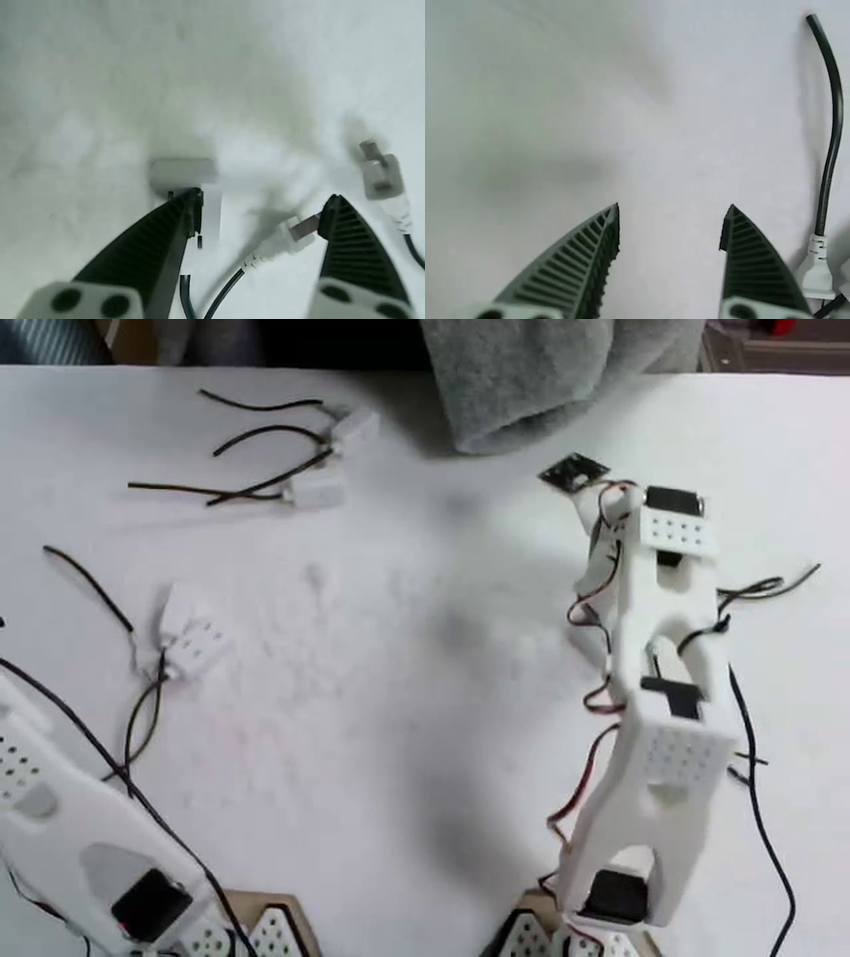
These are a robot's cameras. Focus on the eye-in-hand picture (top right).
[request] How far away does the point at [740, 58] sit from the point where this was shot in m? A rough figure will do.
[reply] 0.16 m
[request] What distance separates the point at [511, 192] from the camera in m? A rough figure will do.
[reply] 0.18 m
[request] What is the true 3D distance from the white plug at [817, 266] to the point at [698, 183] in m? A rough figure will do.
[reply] 0.09 m
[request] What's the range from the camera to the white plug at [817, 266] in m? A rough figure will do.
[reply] 0.18 m
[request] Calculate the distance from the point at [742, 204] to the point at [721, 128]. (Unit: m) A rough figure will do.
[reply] 0.05 m
